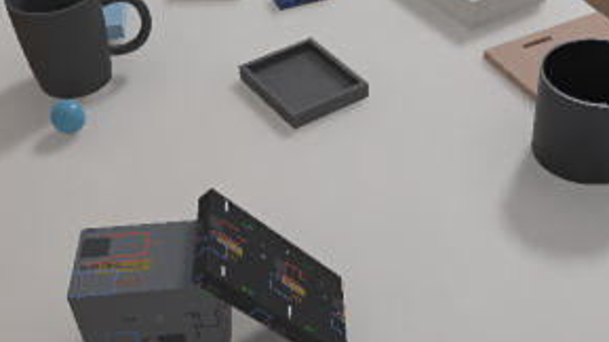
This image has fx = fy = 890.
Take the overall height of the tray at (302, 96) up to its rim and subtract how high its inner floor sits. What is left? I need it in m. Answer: 0.010m
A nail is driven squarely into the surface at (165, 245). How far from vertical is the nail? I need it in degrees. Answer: 0 deg
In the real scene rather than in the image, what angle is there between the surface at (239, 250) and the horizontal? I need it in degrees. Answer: 50 deg
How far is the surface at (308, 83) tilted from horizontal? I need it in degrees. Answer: 0 deg
